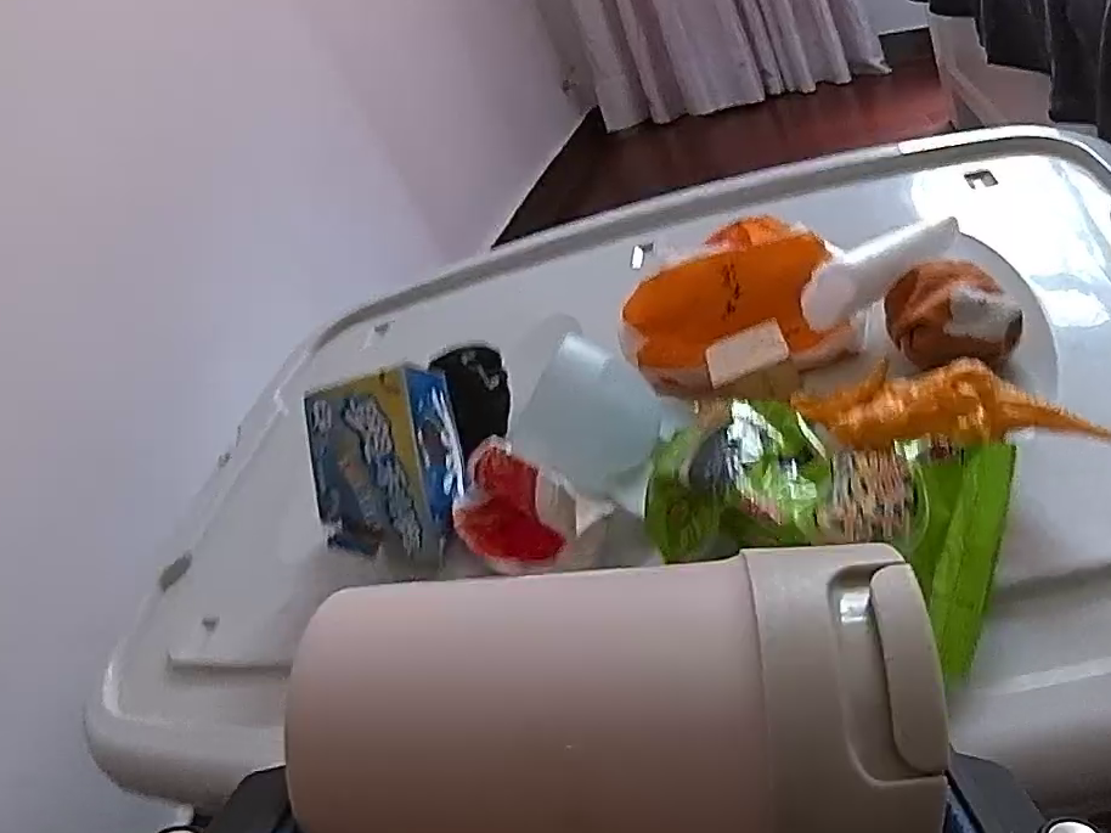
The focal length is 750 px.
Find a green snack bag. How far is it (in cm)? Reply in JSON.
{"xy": [793, 489], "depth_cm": 21.7}
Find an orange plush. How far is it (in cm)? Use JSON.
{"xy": [732, 294], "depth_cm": 34.4}
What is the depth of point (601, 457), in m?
0.289
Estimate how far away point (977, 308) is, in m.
0.273
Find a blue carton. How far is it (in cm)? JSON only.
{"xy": [385, 465], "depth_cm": 30.2}
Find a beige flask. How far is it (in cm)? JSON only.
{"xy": [610, 732], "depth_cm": 7.7}
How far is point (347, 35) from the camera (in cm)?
100.5
